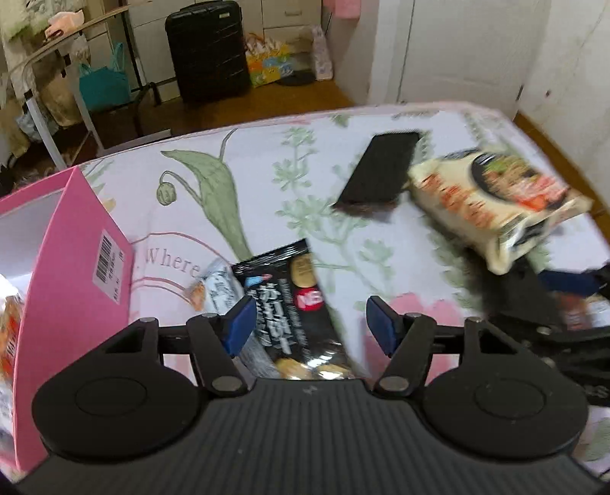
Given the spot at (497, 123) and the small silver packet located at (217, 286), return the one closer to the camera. the small silver packet located at (217, 286)
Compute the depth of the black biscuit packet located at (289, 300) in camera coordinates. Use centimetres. 19.1 centimetres
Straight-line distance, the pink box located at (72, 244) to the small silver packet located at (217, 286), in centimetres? 10.8 centimetres
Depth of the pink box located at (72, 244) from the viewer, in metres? 0.138 metres
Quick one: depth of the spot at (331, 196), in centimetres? 27.1 centimetres
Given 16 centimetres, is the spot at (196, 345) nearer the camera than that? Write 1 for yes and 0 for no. 1
